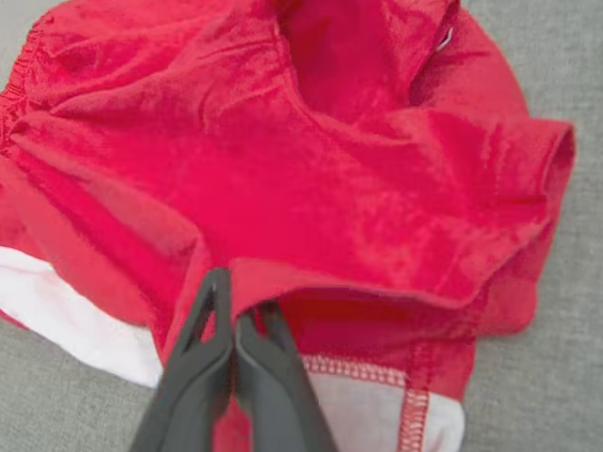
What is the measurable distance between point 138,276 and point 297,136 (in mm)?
77

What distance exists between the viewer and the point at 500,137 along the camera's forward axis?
0.447ft

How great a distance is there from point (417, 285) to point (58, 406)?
0.506 feet

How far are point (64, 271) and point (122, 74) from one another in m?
0.100

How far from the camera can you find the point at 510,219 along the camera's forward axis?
0.135 m

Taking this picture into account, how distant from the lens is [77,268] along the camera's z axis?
17.2cm

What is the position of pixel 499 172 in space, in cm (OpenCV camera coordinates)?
(5.3, -1.4, 13.5)

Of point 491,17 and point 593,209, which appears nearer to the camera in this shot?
point 593,209

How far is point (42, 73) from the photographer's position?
9.73 inches

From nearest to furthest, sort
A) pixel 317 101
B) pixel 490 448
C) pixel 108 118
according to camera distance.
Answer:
1. pixel 490 448
2. pixel 317 101
3. pixel 108 118

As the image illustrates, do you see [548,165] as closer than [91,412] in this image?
Yes

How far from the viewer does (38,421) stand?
0.598ft

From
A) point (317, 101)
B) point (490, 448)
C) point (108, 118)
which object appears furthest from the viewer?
point (108, 118)

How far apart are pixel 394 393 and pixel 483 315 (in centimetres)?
3.2

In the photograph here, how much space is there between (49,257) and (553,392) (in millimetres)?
181

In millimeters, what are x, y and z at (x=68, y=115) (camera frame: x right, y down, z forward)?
(-115, -55, 217)

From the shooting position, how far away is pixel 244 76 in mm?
162

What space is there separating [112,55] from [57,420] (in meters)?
0.174

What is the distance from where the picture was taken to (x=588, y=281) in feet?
0.453

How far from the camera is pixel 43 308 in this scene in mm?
188

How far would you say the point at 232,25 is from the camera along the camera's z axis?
164 millimetres

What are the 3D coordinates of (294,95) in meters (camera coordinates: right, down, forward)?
(-0.003, -0.043, 0.155)

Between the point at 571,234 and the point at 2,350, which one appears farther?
the point at 2,350
